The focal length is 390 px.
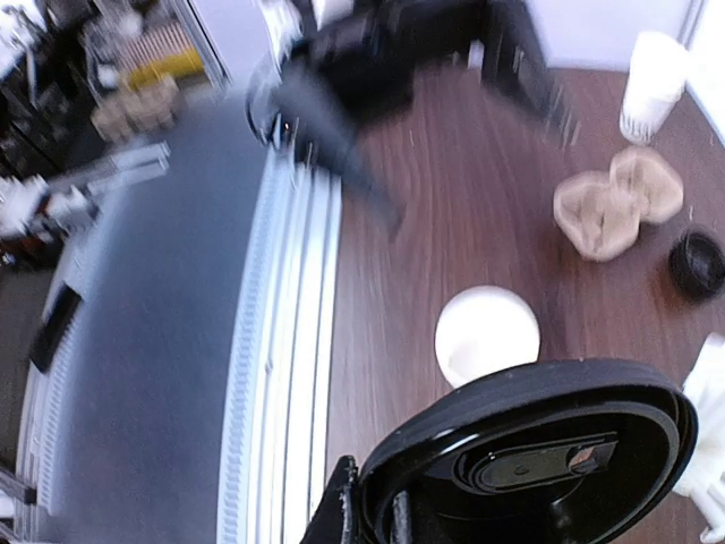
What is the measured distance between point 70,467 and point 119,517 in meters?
0.128

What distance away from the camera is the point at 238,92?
709 millimetres

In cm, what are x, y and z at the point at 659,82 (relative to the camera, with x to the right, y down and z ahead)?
(41.1, -26.3, 38.8)

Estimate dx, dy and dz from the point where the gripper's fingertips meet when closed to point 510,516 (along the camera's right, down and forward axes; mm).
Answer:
(45, 26, 10)

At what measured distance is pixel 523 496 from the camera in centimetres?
10.2

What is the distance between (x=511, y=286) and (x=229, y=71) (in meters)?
0.703

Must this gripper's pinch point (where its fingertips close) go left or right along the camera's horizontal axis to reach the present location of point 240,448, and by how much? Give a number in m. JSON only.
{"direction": "left", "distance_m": 0.150}

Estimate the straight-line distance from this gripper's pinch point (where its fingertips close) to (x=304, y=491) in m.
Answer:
0.343

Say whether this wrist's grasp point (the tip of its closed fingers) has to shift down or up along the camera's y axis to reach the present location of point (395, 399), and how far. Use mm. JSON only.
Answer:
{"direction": "down", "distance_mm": 87}

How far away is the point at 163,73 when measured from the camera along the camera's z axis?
77.0 cm

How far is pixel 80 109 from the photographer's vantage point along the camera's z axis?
2.590 meters

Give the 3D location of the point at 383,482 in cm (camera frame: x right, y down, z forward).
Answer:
(0.3, 4.5, 7.3)

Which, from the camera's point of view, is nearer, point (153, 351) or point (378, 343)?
point (378, 343)

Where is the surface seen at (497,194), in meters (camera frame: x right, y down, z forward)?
(0.176, -0.101, 0.496)

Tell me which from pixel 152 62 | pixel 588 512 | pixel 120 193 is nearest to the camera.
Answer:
pixel 588 512

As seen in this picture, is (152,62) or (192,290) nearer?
(192,290)

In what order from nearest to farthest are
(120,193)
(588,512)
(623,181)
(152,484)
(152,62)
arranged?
(588,512)
(152,484)
(623,181)
(120,193)
(152,62)

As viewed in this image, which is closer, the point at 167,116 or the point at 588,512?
the point at 588,512

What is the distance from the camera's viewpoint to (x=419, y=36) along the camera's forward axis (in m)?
0.158

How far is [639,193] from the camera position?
1.495 ft

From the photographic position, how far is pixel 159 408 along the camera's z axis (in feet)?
1.429

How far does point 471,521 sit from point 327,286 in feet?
1.282

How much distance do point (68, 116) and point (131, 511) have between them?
12.306 ft

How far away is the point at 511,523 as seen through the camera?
10.1 centimetres

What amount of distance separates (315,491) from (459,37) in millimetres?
424

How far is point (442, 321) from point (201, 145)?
569 mm

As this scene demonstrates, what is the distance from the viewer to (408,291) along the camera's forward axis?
45.7 centimetres
